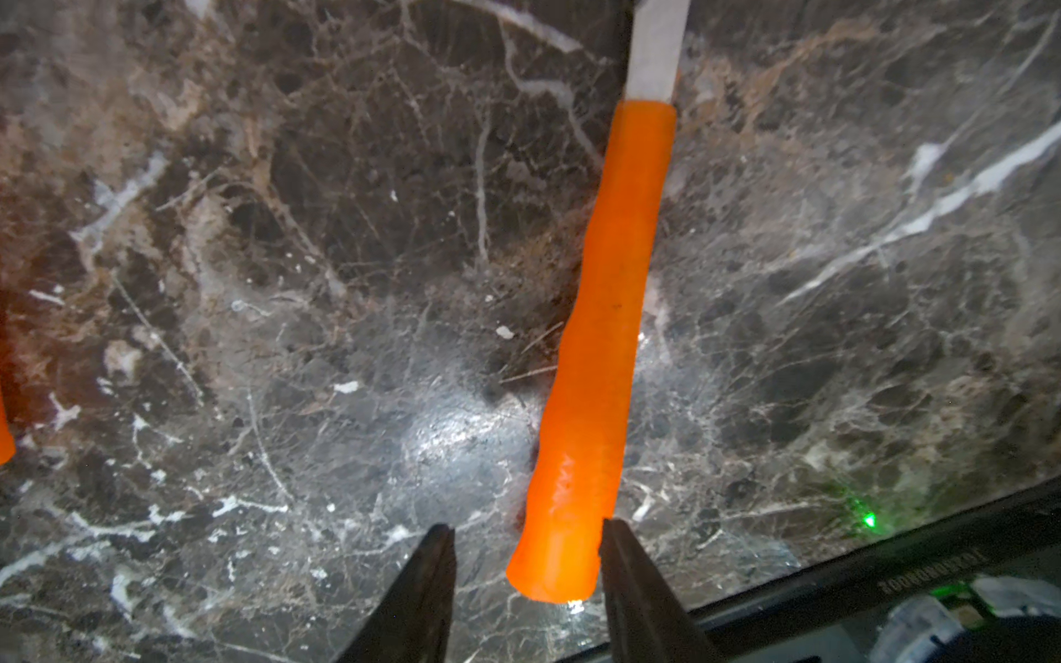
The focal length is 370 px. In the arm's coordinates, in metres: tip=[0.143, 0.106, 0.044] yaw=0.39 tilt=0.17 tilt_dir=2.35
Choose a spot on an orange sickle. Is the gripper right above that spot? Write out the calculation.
Orange sickle: at (608, 321)
Going straight down, the gripper lands at: (536, 480)
Offset right in the image ≈ 0.019 m
Offset up in the image ≈ 0.048 m
Image right, in the arm's axes = (cos(yaw), sin(yaw)) = (cos(0.39), sin(0.39)) = (0.925, 0.380)
Image up, in the arm's axes = (-sin(yaw), cos(yaw)) = (-0.380, 0.925)
Move = offset right × image right + offset up × image up = 0.019 × (0.925, 0.380) + 0.048 × (-0.380, 0.925) = (-0.001, 0.052) m
New position = tip + move = (0.143, 0.106) + (-0.001, 0.052) = (0.142, 0.158) m
Distance to move = √((-0.001)² + 0.052²) = 0.052 m
Lined up (within 0.02 m)? 0.052 ≥ 0.02, so no
